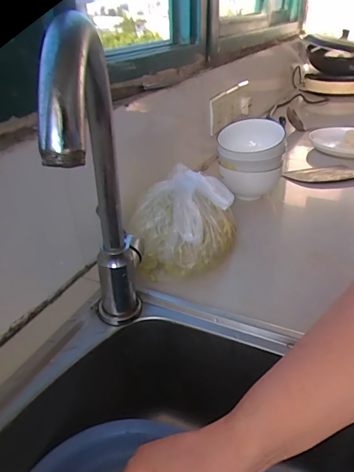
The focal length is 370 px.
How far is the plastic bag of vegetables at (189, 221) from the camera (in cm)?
53.8
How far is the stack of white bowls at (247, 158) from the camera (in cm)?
72.3
